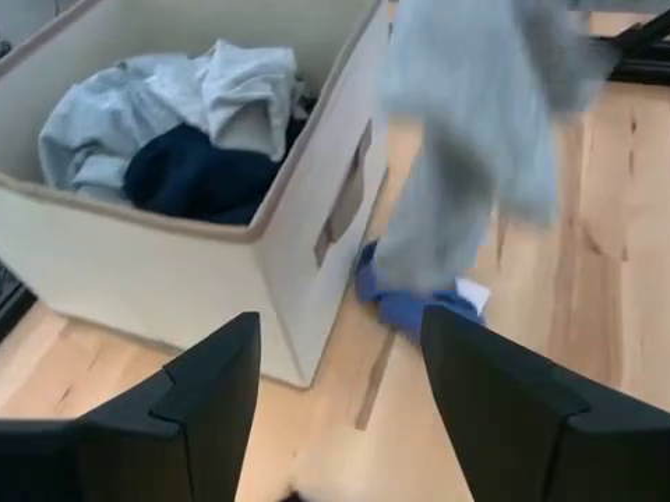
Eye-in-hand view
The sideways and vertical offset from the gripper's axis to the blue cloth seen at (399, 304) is 7.6 cm to the right and 12.4 cm down.
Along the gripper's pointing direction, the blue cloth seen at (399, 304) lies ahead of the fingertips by 27.1 cm.
